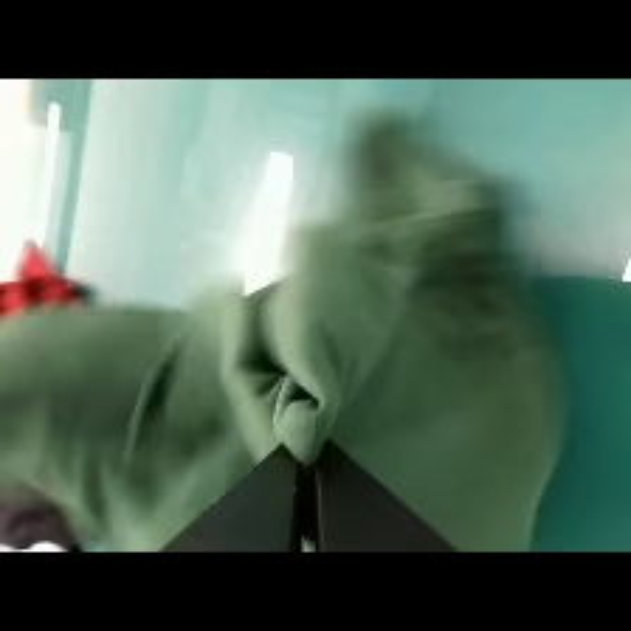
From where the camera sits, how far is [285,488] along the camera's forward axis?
131 millimetres

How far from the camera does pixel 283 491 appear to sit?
12.9 cm

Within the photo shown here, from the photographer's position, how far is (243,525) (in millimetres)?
114

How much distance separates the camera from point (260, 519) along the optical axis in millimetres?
116

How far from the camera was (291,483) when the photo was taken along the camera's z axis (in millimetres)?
134

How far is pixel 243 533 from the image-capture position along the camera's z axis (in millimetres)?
111

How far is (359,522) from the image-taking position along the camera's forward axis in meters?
0.114

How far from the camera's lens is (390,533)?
11.0 centimetres

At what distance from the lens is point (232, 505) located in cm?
12.3

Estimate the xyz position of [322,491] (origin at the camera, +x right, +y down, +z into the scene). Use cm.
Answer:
(1.0, 2.9, 13.1)
